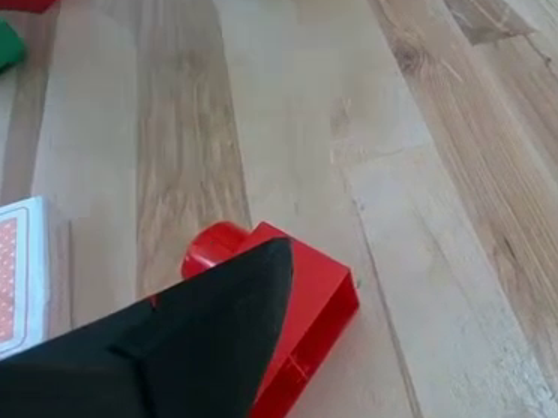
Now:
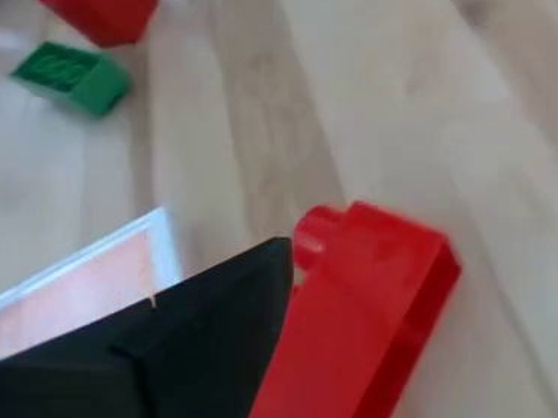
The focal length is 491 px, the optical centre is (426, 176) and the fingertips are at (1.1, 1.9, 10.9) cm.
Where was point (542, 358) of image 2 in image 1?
[424, 404]
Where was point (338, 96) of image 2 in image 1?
[260, 114]
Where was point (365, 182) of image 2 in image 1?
[272, 205]
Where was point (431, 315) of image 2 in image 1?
[321, 350]
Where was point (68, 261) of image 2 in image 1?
out of view
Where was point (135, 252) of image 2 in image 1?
out of view
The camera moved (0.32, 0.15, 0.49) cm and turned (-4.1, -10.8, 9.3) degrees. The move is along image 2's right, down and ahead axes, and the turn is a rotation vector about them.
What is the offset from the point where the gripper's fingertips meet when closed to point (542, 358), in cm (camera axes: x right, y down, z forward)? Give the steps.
Same point in image 1: (424, 404)
Lens distortion: small
Without the rotation = (424, 404) rotated by (4.1, 10.8, -9.3) degrees = (550, 357)
Shift in x = 550 − 542 = 8 px, too small to triangulate
Estimated depth ≈ 16.0 cm
Right of the camera = (x − centre x) × depth / focal length = (542 − 426) × 16.0 / 491 = 3.8 cm
Down from the camera = (y − centre y) × depth / focal length = (358 − 176) × 16.0 / 491 = 5.9 cm
From the fingertips = (right, down, depth) − fingertips = (3.8, 5.9, 16.0) − (1.1, 1.9, 10.9) = (2.7, 4.0, 5.1) cm
Would closing now pinch that exact spot? no
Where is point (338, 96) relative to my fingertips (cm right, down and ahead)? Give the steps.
Same point in image 1: (260, 114)
Lens distortion: small
Without the rotation = (260, 114) rotated by (4.1, 10.8, -9.3) degrees = (346, 101)
Shift in x = 346 − 338 = 8 px, too small to triangulate
Estimated depth ≈ 24.6 cm
Right of the camera = (x − centre x) × depth / focal length = (338 − 426) × 24.6 / 491 = -4.4 cm
Down from the camera = (y − centre y) × depth / focal length = (96 − 176) × 24.6 / 491 = -4.0 cm
From the fingertips = (right, down, depth) − fingertips = (-4.4, -4.0, 24.6) − (1.1, 1.9, 10.9) = (-5.5, -5.9, 13.7) cm
Would closing now pinch that exact spot? no
